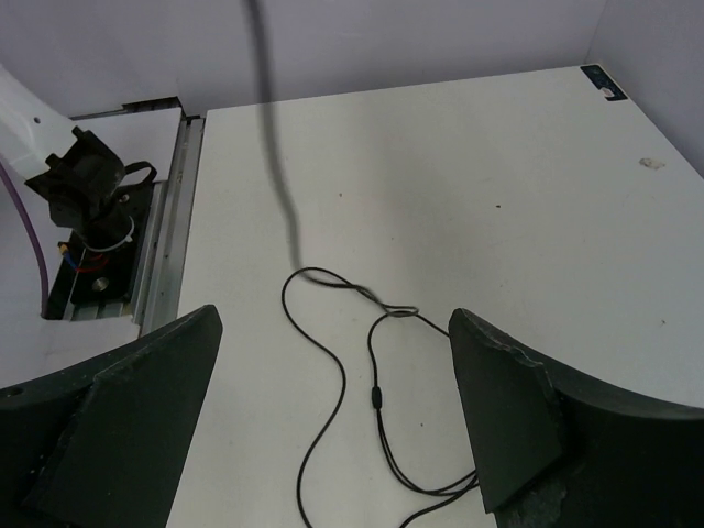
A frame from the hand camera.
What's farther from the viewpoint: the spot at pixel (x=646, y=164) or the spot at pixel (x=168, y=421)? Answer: spot at pixel (x=646, y=164)
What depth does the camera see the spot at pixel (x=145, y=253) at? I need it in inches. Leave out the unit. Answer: 22.0
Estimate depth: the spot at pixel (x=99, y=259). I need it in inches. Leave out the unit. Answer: 21.6
